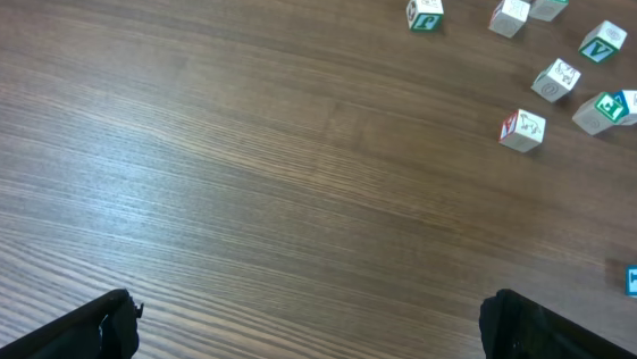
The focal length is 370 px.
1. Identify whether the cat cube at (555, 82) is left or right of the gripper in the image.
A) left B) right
B) right
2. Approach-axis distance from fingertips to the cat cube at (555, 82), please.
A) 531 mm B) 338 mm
B) 338 mm
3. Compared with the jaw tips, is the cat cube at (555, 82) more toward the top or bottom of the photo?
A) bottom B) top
B) top
